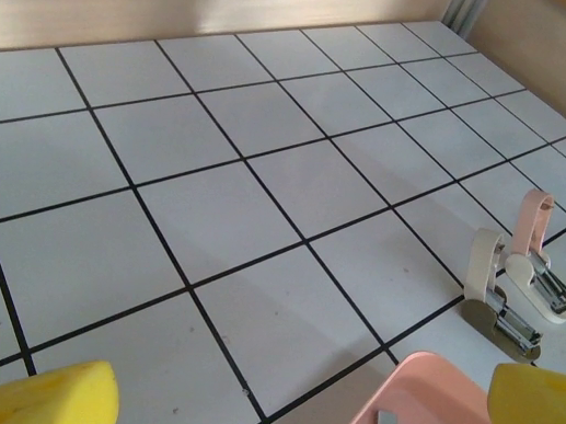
The beige stapler at (496,301), left or right of the fingertips, and how much?
[1] 0.148m left [2] 0.148m right
-> [2] 0.148m right
Is the beige stapler at (496,301) still farther away than 0.49m along the line the tool tip is pointing?
[1] No [2] Yes
-> [1] No
